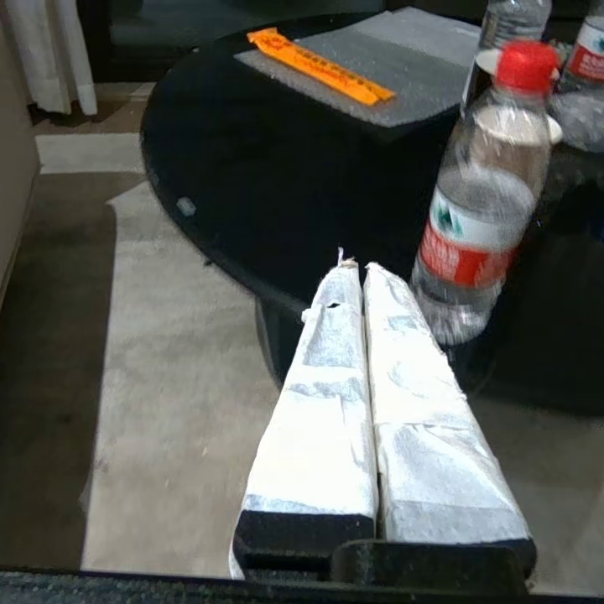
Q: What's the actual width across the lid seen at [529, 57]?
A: 2.9 cm.
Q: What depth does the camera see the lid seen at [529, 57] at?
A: 29.0 cm.
